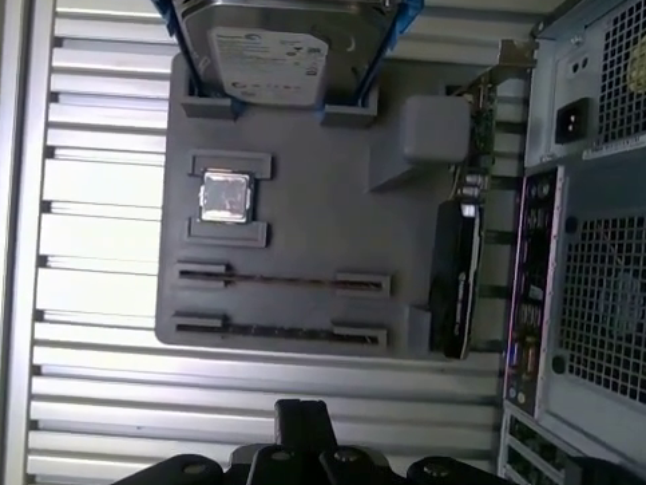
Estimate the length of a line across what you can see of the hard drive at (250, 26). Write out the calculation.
Physical span ~ 11.0 cm
Endpoints: (164, 19), (397, 38)
Span in the image = sqrt((397 - 164)**2 + (38 - 19)**2) = 234 px
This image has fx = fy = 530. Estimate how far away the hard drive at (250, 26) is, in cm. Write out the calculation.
Distance = focal length * physical span / span in the image = 530 * 11.0 / 234 = 24.9 cm
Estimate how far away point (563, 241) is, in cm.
31.2
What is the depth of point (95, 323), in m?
0.381
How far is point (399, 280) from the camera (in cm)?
37.0
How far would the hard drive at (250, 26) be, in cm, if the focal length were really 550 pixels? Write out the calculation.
Distance = focal length * physical span / span in the image = 550 * 11.0 / 234 = 25.9 cm
